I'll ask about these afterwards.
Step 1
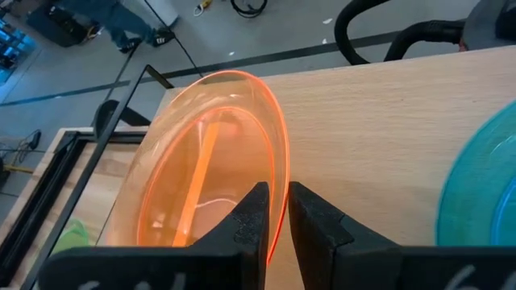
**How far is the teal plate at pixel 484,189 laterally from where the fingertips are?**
For the teal plate at pixel 484,189: 8.0 centimetres to the right.

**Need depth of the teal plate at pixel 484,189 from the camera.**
It's 10.3 centimetres away.

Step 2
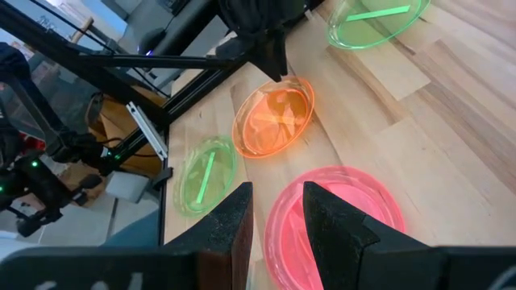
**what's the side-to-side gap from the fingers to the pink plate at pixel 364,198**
Maybe 10.7 centimetres to the right.

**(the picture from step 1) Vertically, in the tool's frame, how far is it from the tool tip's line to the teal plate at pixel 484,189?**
0.4 centimetres up in the tool frame.

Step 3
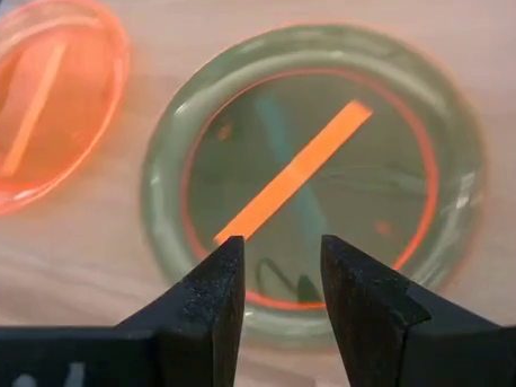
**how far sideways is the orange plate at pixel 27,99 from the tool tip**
It comes to 16.6 centimetres to the left.

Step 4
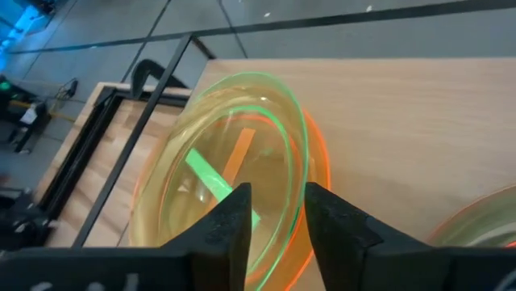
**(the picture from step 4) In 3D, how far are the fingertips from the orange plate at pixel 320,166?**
About 5.2 centimetres from the orange plate at pixel 320,166.

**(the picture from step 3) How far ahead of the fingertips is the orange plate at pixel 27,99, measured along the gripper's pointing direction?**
About 16.0 centimetres.

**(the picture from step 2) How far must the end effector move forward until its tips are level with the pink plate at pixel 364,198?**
It's 14.9 centimetres.

